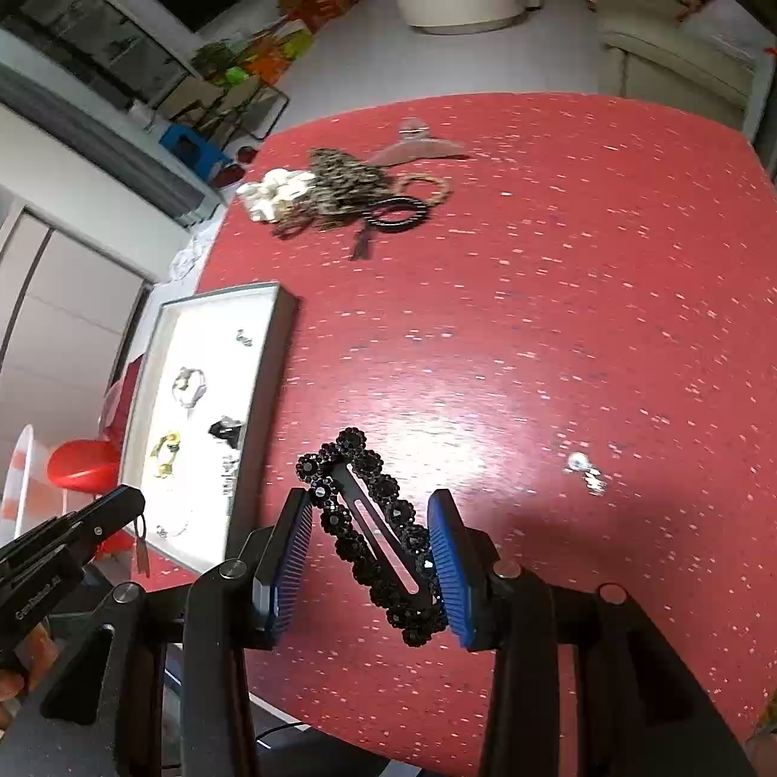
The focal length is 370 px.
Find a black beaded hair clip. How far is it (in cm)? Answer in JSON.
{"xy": [415, 613], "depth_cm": 11.3}
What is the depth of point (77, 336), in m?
1.19
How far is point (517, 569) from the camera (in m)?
0.07
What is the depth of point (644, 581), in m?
0.19
